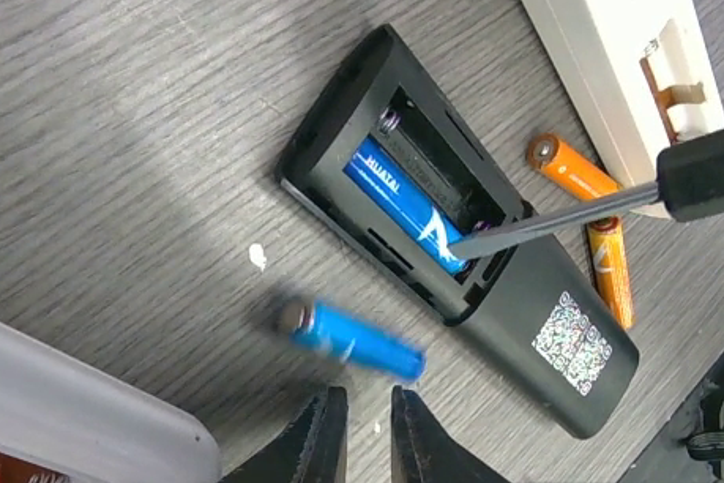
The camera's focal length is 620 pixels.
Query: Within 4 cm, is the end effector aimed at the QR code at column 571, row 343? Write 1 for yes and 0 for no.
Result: 0
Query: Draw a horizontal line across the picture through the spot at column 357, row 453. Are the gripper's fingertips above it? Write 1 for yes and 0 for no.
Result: 1
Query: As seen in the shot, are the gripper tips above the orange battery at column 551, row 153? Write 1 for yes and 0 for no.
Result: 0
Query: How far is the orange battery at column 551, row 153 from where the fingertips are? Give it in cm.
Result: 8.3 cm
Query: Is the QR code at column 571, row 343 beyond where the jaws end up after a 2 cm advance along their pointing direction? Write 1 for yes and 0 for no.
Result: 1
